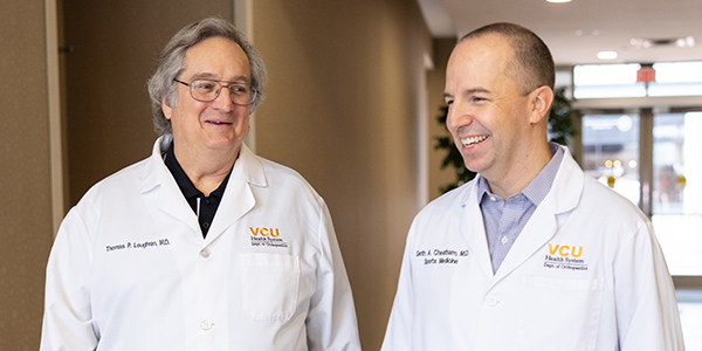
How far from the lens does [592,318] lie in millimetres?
1599

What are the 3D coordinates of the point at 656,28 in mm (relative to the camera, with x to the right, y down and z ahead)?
(3327, -1597, 7383)

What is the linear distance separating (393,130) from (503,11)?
1.53 m

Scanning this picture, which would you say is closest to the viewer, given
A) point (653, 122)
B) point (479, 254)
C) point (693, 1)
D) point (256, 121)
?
point (479, 254)

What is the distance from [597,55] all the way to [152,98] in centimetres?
869

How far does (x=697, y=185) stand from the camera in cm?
1023

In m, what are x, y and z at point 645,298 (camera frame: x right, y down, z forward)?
(0.68, 0.28, 1.56)

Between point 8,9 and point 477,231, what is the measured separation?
4.52ft

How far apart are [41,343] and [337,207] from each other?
227 cm

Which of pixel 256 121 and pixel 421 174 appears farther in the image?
pixel 421 174

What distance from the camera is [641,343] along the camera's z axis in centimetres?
157

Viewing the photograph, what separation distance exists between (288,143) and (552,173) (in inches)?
63.7

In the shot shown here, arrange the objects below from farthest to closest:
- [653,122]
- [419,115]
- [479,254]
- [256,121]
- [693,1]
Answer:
1. [653,122]
2. [419,115]
3. [693,1]
4. [256,121]
5. [479,254]

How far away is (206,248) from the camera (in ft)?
6.14

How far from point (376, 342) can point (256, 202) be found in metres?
3.80

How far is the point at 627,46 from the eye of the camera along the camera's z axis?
8.63 metres

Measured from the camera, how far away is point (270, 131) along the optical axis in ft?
9.61

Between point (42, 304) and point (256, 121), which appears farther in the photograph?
point (256, 121)

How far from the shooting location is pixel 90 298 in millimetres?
1870

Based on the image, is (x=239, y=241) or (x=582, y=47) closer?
(x=239, y=241)

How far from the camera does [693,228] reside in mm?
10219

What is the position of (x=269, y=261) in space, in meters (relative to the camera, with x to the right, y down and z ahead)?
(-0.23, 0.24, 1.91)

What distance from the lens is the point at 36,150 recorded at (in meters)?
1.92
